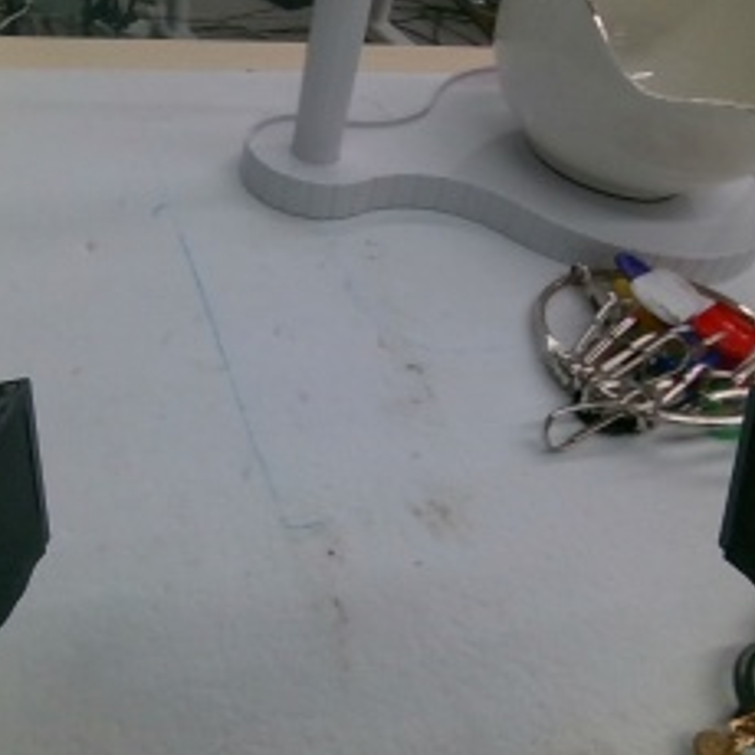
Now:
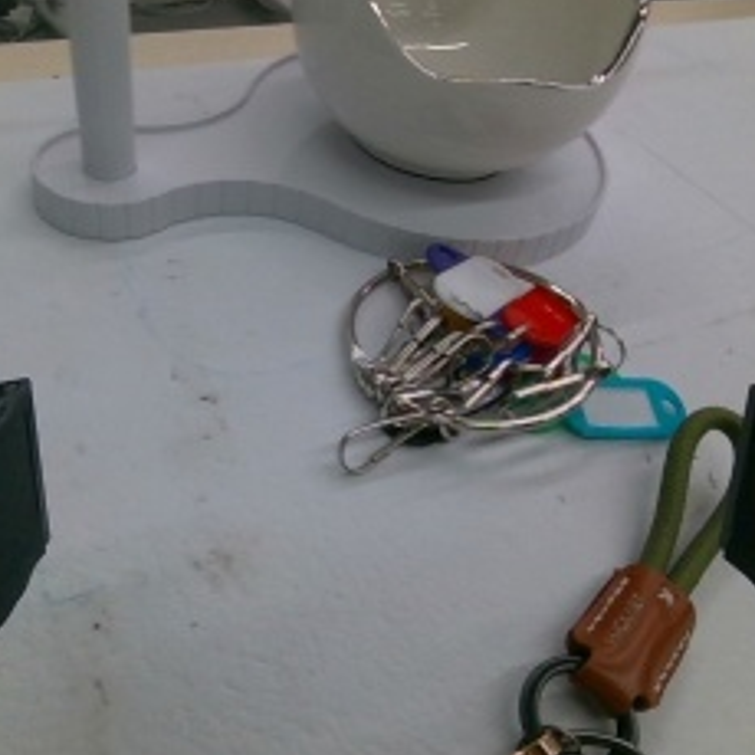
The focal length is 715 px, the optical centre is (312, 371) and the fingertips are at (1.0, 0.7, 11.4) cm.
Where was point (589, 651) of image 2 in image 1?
out of view
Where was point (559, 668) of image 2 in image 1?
out of view
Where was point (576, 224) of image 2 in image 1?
[750, 252]
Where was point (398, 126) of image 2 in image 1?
[590, 139]
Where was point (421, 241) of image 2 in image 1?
[606, 250]
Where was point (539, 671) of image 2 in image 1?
[753, 650]
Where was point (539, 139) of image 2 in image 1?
[728, 164]
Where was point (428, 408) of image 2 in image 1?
[627, 398]
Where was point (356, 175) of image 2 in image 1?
[539, 184]
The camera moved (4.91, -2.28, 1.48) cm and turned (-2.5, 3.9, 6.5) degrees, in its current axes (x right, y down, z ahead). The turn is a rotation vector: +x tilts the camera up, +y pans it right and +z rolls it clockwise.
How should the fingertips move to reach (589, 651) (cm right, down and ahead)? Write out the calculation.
Same point in image 1: out of view, so can't triangulate
Depth ≈ 17.2 cm
Right of the camera = (x - centre x) · depth / focal length = (589 - 312) · 17.2 / 715 = 6.7 cm
Down from the camera = (y - centre y) · depth / focal length = (651 - 371) · 17.2 / 715 = 6.7 cm
From the fingertips = (right, down, depth) - fingertips = (6.7, 6.7, 17.2) - (1.0, 0.7, 11.4) = (5.7, 6.0, 5.8) cm
Is that point where the fingertips would close? no
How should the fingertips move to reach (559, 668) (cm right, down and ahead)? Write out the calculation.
Same point in image 1: out of view, so can't triangulate
Depth ≈ 17.1 cm
Right of the camera = (x - centre x) · depth / focal length = (559 - 312) · 17.1 / 715 = 5.9 cm
Down from the camera = (y - centre y) · depth / focal length = (668 - 371) · 17.1 / 715 = 7.1 cm
From the fingertips = (right, down, depth) - fingertips = (5.9, 7.1, 17.1) - (1.0, 0.7, 11.4) = (4.9, 6.4, 5.7) cm
Is that point where the fingertips would close? no
